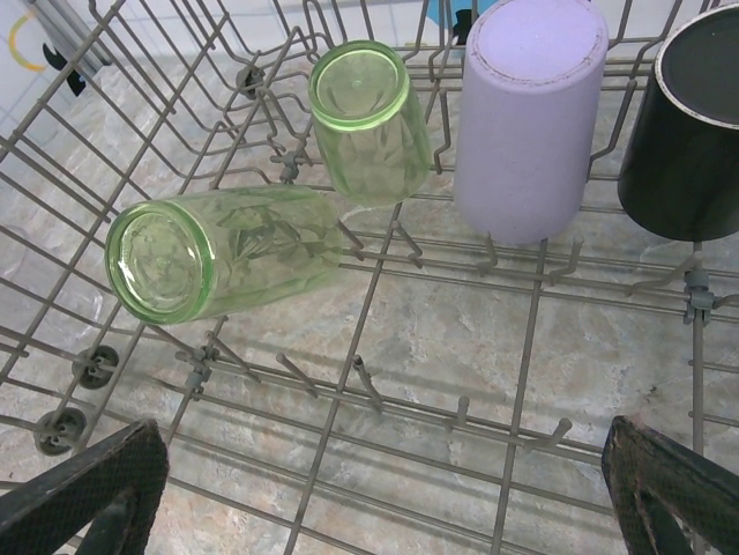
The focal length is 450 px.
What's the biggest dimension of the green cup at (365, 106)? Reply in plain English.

Tip to tip, the green cup at (365, 106) measures about 11.1 cm.

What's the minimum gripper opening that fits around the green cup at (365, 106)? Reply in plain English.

The real width of the green cup at (365, 106) is roughly 7.0 cm.

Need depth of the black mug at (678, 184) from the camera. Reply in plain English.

From the look of it, the black mug at (678, 184) is 23.4 cm from the camera.

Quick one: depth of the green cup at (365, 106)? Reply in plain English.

The camera sees the green cup at (365, 106) at a depth of 27.3 cm.

